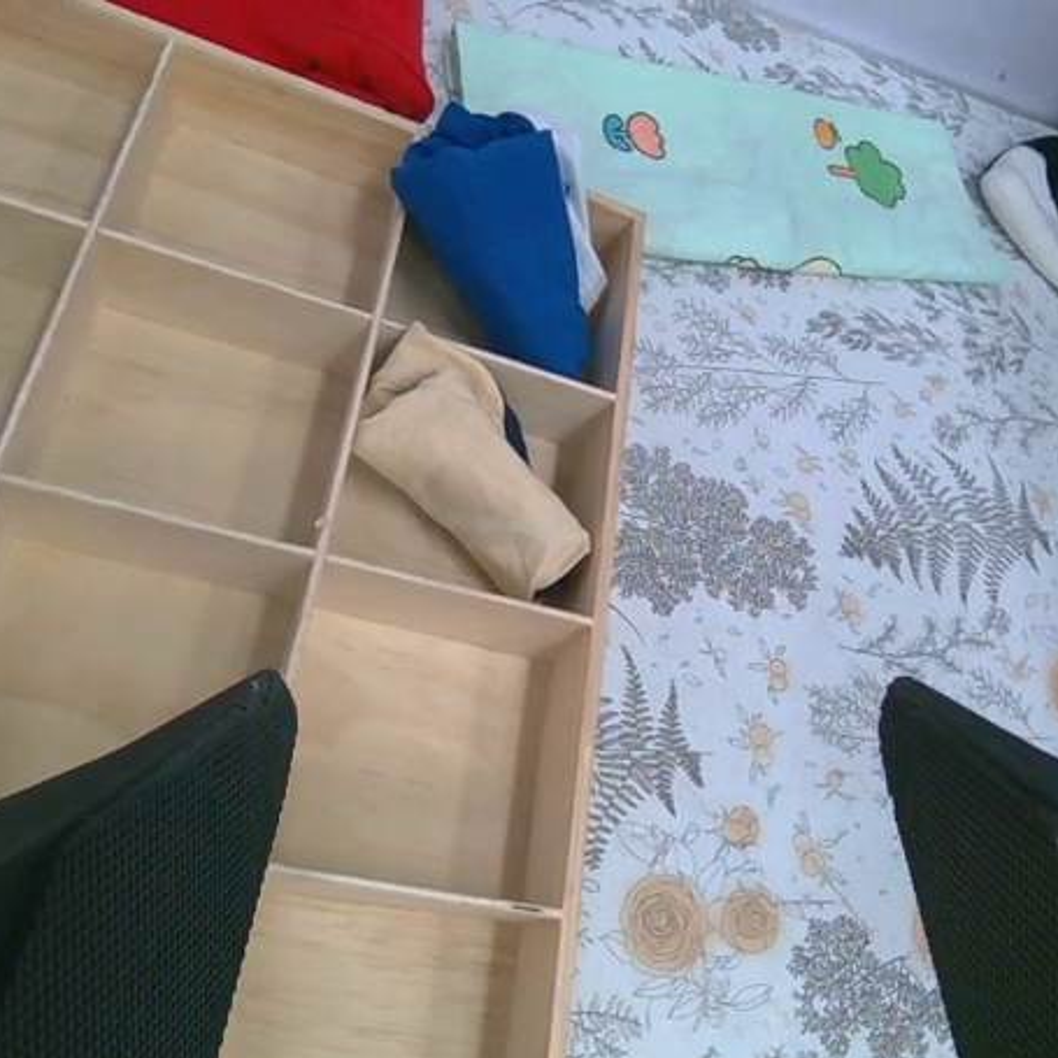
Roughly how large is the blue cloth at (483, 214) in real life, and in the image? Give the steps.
Actual size ≈ 11.3 cm
Endpoints: (462, 108), (513, 356)
Apparent size = √((513 - 462)² + (356 - 108)²) = 253 px
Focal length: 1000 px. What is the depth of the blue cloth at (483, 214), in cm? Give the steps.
Distance from the camera = focal length · actual size / apparent size = 1000 · 11.3 / 253 = 44.7 cm
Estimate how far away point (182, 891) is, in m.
0.110
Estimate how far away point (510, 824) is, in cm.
39.5
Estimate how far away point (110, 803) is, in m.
0.095
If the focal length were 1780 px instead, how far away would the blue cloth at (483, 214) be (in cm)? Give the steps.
Distance from the camera = focal length · actual size / apparent size = 1780 · 11.3 / 253 = 79.5 cm
